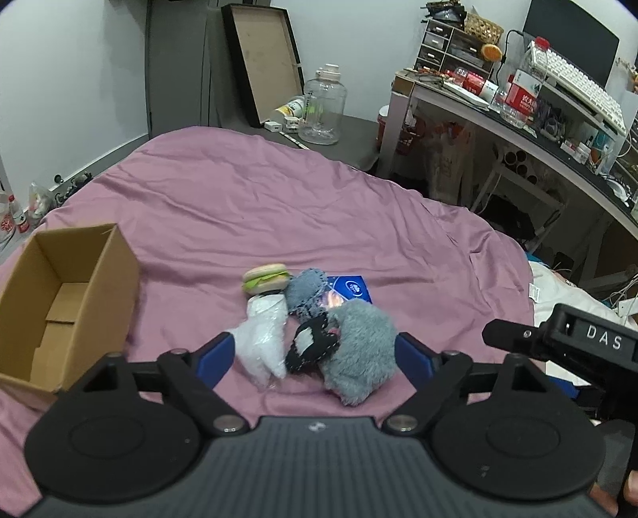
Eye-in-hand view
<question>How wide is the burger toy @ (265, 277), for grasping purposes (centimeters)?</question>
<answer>2.9 centimeters or so.</answer>
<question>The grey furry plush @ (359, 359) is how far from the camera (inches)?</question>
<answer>It's 9.8 inches away.</answer>
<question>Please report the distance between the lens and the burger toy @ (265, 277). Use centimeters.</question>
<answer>Maybe 30.4 centimeters.</answer>
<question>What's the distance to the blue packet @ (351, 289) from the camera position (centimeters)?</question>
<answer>34.9 centimeters.</answer>
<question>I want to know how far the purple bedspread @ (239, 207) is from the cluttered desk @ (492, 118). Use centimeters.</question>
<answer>About 49.5 centimeters, straight-line.</answer>
